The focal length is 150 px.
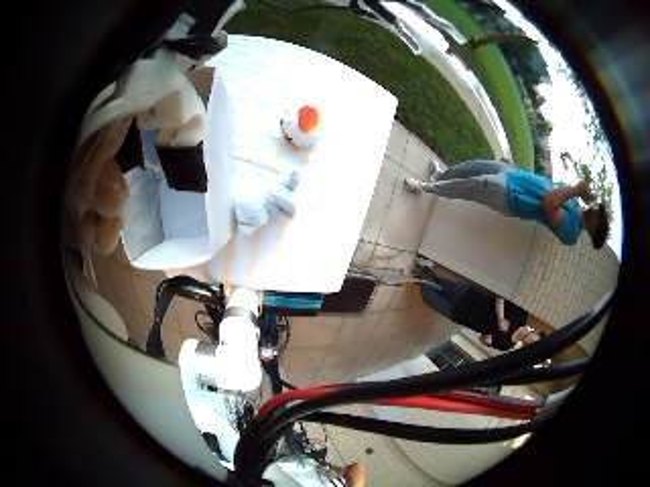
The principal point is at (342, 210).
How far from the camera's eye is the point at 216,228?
8.42 inches

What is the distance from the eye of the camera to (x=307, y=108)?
0.285 m

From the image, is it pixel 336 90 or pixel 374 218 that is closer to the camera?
pixel 336 90

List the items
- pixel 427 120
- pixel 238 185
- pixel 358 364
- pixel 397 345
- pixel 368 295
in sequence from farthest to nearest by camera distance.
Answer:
pixel 397 345 > pixel 358 364 > pixel 427 120 > pixel 368 295 > pixel 238 185

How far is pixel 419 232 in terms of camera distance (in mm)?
1659

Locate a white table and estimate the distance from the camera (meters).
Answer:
(334,183), 0.415 meters

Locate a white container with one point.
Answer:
(167, 230)

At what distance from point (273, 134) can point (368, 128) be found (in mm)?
279

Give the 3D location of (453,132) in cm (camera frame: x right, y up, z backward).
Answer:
(156.5, 124.4, -155.0)

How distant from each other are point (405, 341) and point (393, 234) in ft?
7.638

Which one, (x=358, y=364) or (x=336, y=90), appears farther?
(x=358, y=364)

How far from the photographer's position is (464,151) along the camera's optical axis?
1.687 metres

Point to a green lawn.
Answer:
[407,86]

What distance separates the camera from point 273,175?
350 millimetres

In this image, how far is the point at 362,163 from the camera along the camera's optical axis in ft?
1.424

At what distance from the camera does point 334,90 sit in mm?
350

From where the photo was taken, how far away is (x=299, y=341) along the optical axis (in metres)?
1.390

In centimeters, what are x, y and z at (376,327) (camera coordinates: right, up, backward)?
(51.5, -138.3, -178.9)

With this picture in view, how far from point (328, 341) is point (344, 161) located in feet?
6.327

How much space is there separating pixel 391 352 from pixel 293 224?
3.121 metres
